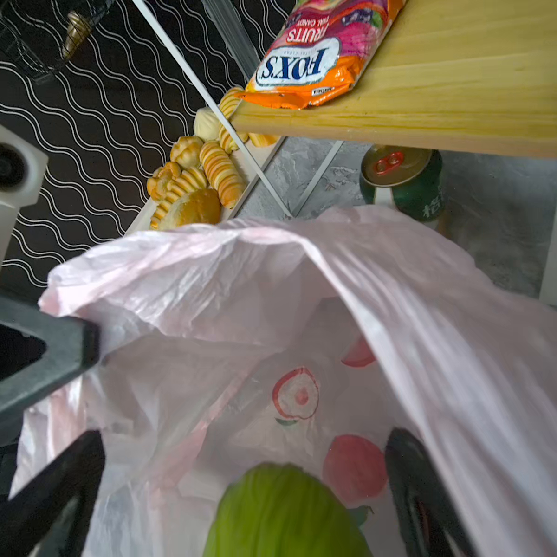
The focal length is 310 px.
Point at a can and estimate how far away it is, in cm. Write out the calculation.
Pixel: (401, 171)
Endpoints: (360, 181), (441, 189)
Size in pixels = √((441 - 360)² + (189 - 181)²) = 81 px
Actual size ≈ 6.3 cm
Depth = focal length · actual size / size in pixels = 310 · 6.3 / 81 = 24.1 cm
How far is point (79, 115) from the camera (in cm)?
55.5
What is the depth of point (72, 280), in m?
0.104
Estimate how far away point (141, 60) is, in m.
0.596
